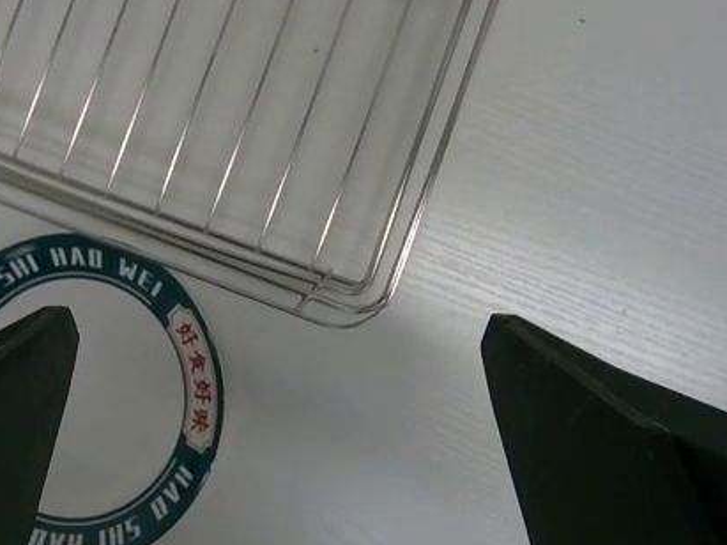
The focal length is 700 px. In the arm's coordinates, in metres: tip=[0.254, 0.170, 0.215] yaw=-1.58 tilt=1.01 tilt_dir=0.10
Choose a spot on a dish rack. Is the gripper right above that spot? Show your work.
Dish rack: pixel (177, 25)
Spot straight below the gripper: (353, 327)
Offset right in the picture ≈ -0.097 m
Offset up in the picture ≈ 0.173 m
Picture right, in the arm's axes = (cos(yaw), sin(yaw)) = (cos(-1.58), sin(-1.58)) = (-0.009, -1.000)
Picture up, in the arm's axes = (-sin(yaw), cos(yaw)) = (1.000, -0.009)
Move = offset right * picture right + offset up * picture up = -0.097 * (-0.009, -1.000) + 0.173 * (1.000, -0.009) = (0.174, 0.095) m
Target = tip + move = (0.254, 0.170) + (0.174, 0.095) = (0.428, 0.265) m
Length of the move = sqrt(0.174^2 + 0.095^2) = 0.198 m
Lined up (within 0.02 m)? 0.198 >= 0.02, so no
